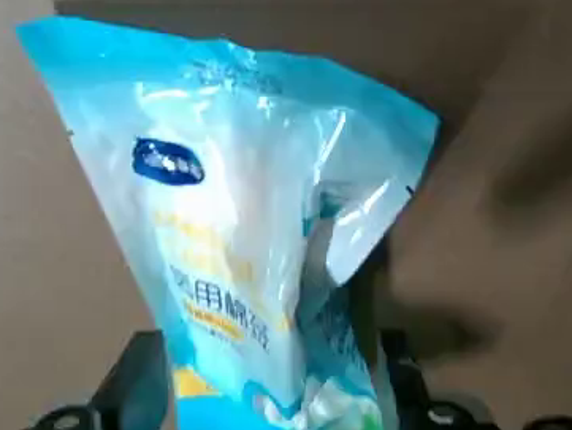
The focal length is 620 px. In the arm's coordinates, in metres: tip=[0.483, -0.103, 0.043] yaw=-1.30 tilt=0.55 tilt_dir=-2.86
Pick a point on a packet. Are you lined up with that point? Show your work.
Packet: pixel (251, 232)
Where the gripper would land: (277, 314)
Gap right in the picture ≈ -0.007 m
Gap up in the picture ≈ 0.020 m
Picture right, in the arm's axes = (cos(yaw), sin(yaw)) = (cos(-1.30), sin(-1.30)) = (0.267, -0.964)
Picture up, in the arm's axes = (-sin(yaw), cos(yaw)) = (0.964, 0.267)
Move = gap right × picture right + gap up × picture up = -0.007 × (0.267, -0.964) + 0.020 × (0.964, 0.267) = (0.017, 0.012) m
New position = tip + move = (0.483, -0.103) + (0.017, 0.012) = (0.500, -0.091) m
Distance to move = √(0.017² + 0.012²) = 0.021 m
Lined up (within 0.02 m)? 0.021 ≥ 0.02, so no
